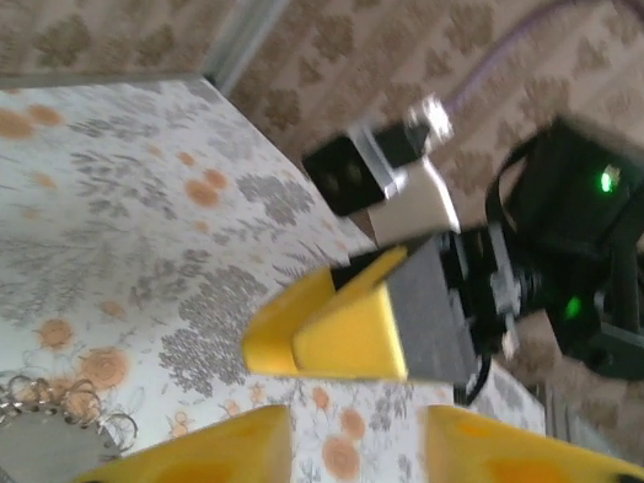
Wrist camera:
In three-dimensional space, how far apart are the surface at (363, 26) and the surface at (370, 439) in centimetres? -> 55 cm
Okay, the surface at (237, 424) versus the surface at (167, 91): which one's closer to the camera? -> The surface at (237, 424)
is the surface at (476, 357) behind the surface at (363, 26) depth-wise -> No
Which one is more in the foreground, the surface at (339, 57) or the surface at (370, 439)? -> The surface at (370, 439)
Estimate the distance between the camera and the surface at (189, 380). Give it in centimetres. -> 36 cm
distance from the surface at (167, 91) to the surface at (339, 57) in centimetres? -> 25 cm
